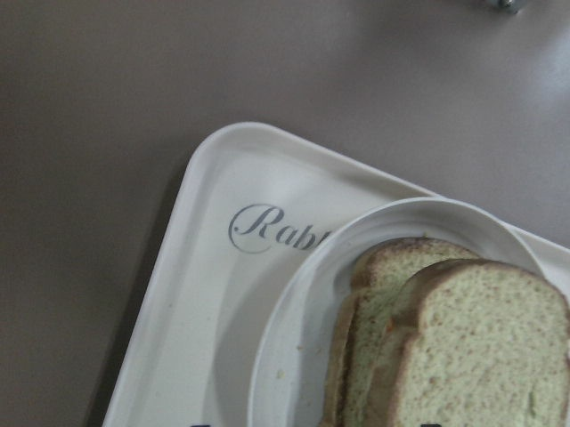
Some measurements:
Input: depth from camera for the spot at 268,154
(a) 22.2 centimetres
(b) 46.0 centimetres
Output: a
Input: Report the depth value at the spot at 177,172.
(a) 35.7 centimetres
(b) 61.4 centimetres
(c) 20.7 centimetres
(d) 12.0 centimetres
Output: c
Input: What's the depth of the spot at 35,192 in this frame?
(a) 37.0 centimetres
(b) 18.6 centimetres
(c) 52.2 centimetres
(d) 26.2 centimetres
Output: b
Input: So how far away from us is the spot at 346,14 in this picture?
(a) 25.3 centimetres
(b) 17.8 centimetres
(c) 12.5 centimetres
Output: a
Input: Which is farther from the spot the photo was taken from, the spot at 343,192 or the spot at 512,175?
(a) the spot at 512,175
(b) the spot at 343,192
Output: a
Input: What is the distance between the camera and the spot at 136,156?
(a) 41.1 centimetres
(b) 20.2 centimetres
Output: b
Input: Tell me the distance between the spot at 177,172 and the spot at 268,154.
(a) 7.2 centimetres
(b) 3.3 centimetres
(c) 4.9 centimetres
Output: c
